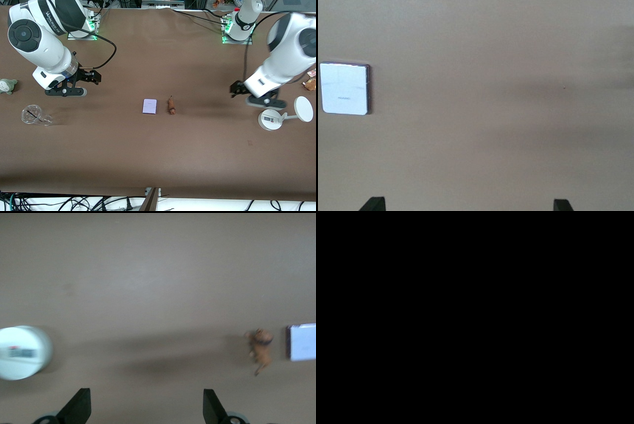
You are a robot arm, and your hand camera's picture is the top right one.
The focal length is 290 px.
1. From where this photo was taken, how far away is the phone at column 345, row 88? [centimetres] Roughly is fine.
47 centimeters
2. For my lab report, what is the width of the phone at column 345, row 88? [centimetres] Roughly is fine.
8 centimeters
